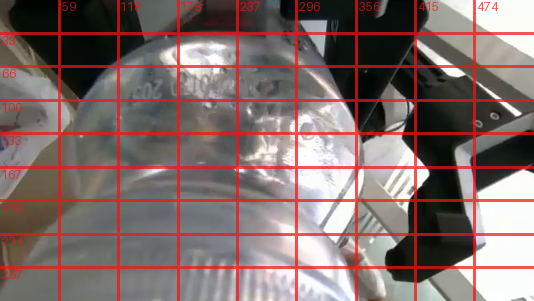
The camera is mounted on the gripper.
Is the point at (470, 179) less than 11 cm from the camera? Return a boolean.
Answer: False
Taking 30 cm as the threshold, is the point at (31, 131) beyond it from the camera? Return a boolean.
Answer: True
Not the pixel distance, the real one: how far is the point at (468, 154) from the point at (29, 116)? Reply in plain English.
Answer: Measured point to point, the point at (468, 154) and the point at (29, 116) are 73 cm apart.
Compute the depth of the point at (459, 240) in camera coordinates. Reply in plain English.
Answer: The point at (459, 240) appears at a camera distance of 20 cm.
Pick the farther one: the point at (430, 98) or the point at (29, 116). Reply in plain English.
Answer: Of the point at (430, 98) and the point at (29, 116), the more distant from the viewpoint is the point at (29, 116).
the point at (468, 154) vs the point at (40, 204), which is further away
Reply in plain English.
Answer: As for the point at (468, 154) and the point at (40, 204), the farther away is the point at (40, 204).
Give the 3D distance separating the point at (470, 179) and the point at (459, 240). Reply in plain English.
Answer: The point at (459, 240) lies at a distance from the point at (470, 179) of about 6 cm.
